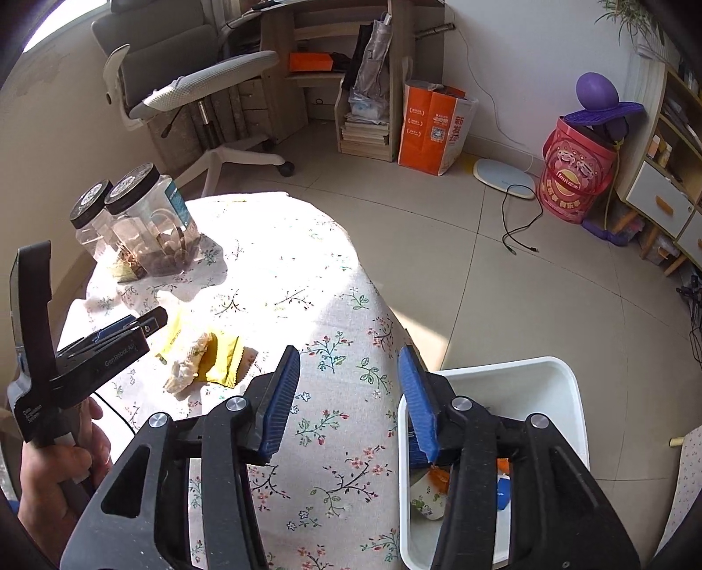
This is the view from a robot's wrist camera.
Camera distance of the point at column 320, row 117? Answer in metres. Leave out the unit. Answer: 1.295
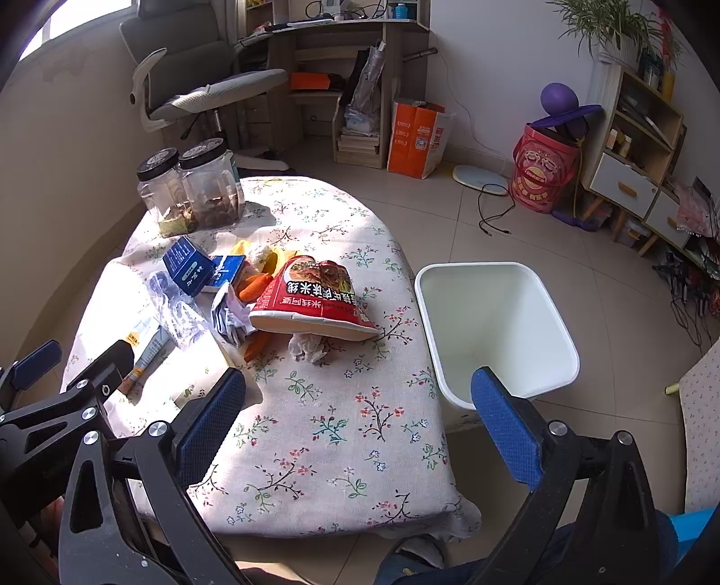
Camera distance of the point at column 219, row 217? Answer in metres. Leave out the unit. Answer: 0.478
